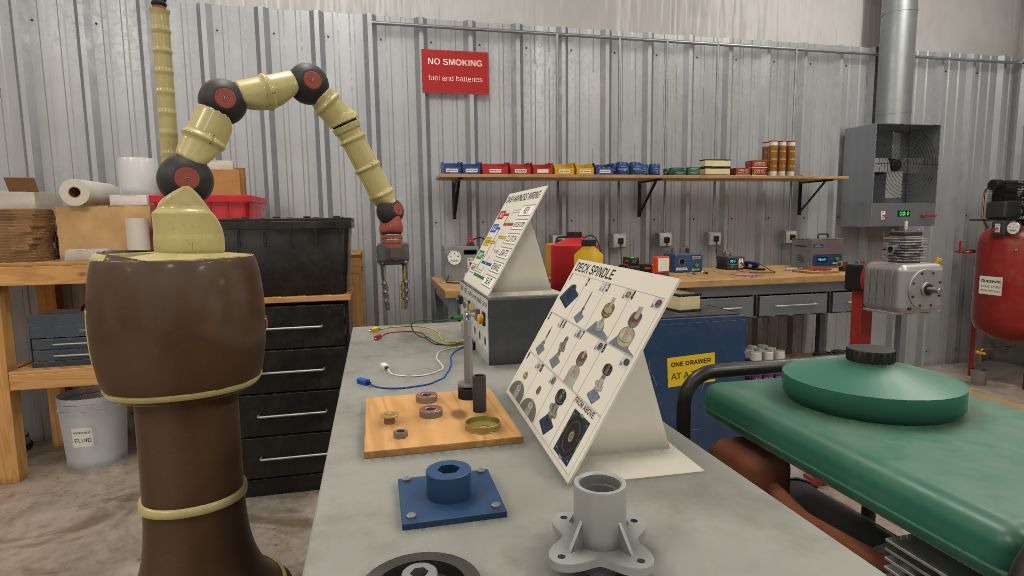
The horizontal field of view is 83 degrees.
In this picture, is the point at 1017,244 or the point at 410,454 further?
the point at 1017,244

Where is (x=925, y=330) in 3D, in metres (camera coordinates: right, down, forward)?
(3.337, 0.343, 4.700)

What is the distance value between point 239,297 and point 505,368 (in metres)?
0.674

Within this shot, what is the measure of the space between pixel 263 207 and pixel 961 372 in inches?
205.15

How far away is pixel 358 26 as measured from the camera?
3.509 m

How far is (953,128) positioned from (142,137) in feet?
18.817

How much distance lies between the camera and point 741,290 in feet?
10.969

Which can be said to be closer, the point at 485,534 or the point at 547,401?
the point at 485,534

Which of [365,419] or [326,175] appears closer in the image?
[365,419]

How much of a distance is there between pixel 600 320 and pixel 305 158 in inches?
120.68

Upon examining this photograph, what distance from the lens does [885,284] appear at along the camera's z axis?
7.801ft

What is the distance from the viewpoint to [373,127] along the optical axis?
11.688 feet

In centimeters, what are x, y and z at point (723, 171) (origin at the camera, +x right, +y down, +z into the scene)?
(138.0, -76.0, 380.0)

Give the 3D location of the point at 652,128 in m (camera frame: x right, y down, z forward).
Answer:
(0.967, -1.098, 4.009)

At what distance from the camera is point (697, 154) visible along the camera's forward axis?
13.478 ft

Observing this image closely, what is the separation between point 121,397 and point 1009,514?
5.246ft

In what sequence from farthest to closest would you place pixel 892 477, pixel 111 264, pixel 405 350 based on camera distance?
pixel 405 350, pixel 111 264, pixel 892 477

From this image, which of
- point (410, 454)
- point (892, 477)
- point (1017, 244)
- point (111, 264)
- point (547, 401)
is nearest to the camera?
point (892, 477)

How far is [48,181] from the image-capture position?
10.594ft

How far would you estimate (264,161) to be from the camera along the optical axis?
3.459 m

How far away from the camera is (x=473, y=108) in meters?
3.688

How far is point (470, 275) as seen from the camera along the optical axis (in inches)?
67.66

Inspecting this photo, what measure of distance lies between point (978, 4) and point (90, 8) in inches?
242.85
